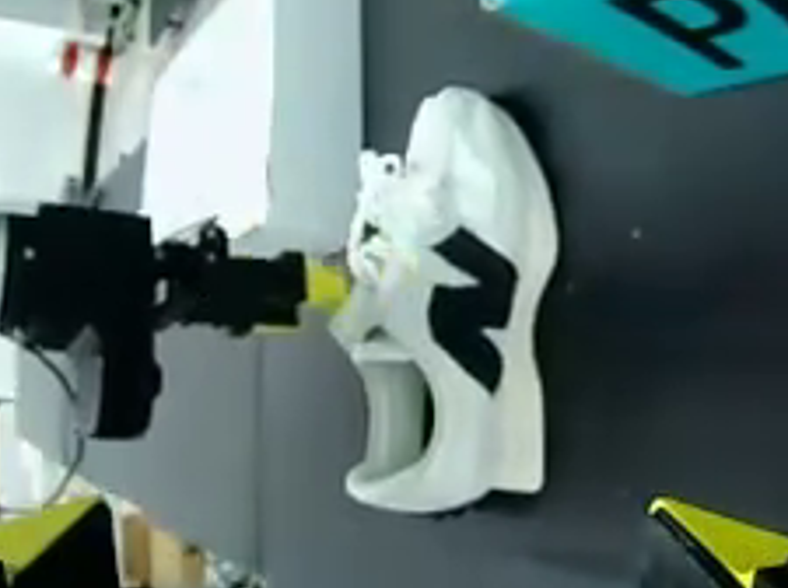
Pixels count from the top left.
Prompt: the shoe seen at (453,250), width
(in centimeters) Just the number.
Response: 11.9

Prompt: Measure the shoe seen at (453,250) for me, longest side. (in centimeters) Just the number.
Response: 28.3

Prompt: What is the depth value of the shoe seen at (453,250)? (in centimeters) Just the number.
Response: 46.8

